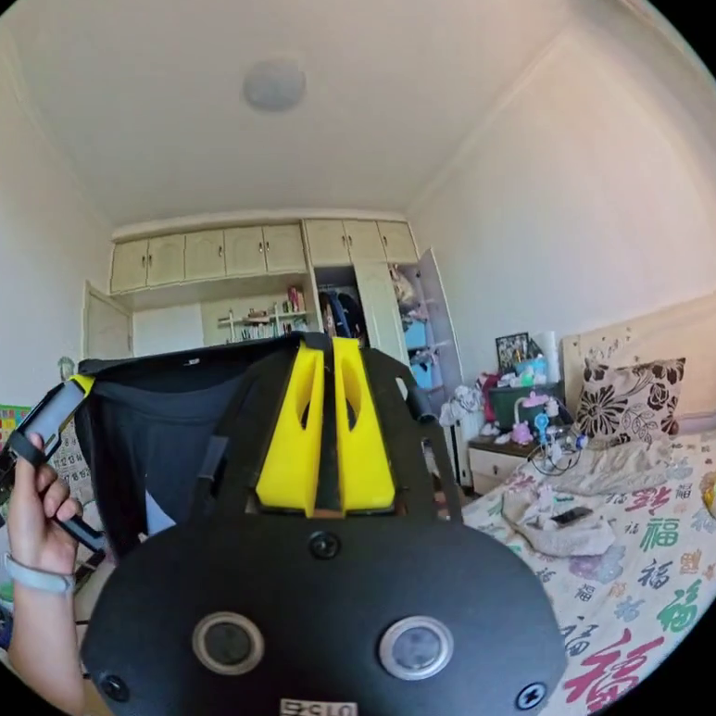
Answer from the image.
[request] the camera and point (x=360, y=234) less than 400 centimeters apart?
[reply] yes
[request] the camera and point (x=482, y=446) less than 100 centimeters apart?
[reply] no
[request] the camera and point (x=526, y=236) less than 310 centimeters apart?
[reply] yes
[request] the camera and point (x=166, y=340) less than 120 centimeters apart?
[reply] no
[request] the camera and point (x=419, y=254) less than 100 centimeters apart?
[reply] no
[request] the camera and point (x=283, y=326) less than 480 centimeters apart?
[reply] yes
